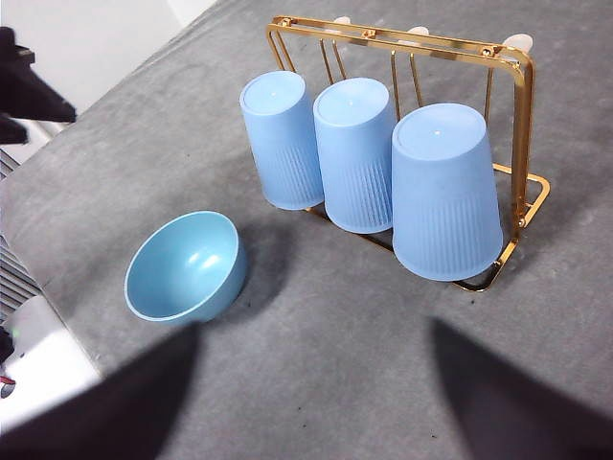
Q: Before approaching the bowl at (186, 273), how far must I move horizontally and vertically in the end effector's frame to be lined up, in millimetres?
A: left by 135 and down by 138
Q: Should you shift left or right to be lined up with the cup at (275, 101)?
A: left
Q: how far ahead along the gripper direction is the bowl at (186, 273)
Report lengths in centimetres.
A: 30
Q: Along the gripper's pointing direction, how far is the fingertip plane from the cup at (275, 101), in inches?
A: 10
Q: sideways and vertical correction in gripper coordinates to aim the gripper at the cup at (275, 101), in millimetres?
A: left by 32 and up by 42
